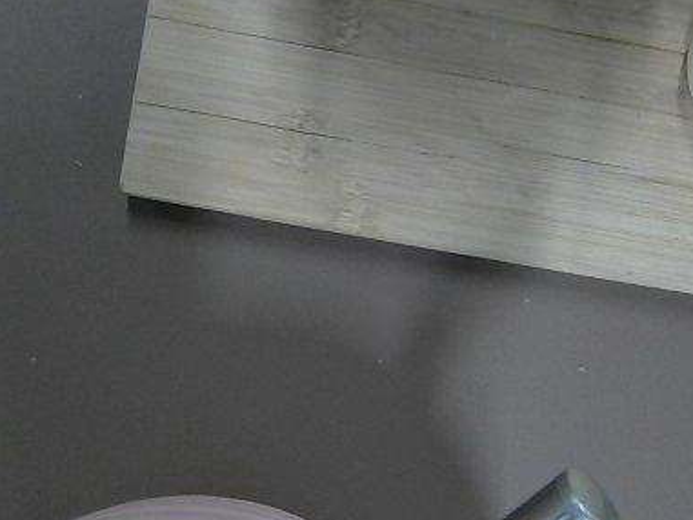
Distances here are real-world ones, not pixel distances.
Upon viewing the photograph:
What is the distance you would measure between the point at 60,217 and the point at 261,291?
0.08 m

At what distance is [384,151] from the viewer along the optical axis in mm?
303

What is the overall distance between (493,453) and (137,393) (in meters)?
0.14

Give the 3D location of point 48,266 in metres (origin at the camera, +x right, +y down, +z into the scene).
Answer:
(-0.113, 0.002, 0.325)

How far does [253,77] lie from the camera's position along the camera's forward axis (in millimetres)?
300

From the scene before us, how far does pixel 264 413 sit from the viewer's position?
33.1 cm

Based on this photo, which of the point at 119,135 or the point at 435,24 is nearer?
the point at 435,24

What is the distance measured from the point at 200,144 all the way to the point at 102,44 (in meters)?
0.06

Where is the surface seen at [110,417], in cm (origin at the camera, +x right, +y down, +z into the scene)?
(-9.1, 6.0, 33.2)

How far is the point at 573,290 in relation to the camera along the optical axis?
32.2 centimetres

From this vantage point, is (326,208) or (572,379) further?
(572,379)

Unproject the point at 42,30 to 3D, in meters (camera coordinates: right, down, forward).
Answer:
(-0.113, -0.086, 0.314)

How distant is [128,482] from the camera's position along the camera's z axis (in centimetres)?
33.5

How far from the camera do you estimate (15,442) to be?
0.33 meters

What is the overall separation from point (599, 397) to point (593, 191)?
3.23 inches

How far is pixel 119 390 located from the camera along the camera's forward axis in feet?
1.08

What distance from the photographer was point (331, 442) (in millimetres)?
332

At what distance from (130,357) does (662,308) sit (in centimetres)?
20.6

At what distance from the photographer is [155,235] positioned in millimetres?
323

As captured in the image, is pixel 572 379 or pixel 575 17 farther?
pixel 572 379

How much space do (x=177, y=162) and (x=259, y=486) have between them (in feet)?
0.43
